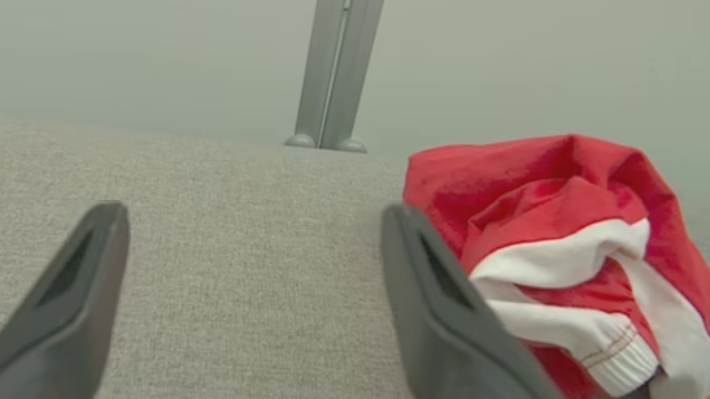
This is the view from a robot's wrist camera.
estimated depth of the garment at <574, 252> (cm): 23
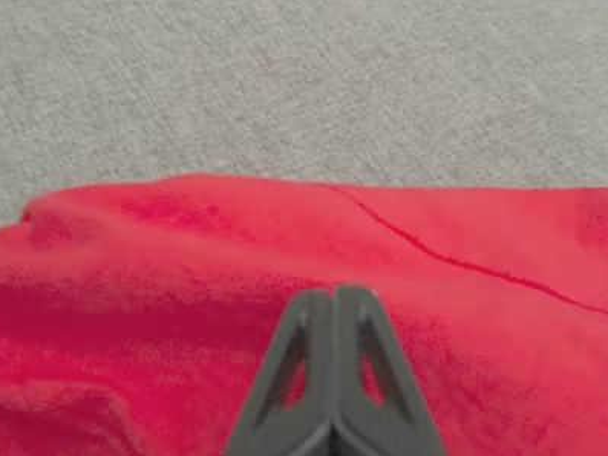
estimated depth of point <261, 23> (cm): 24
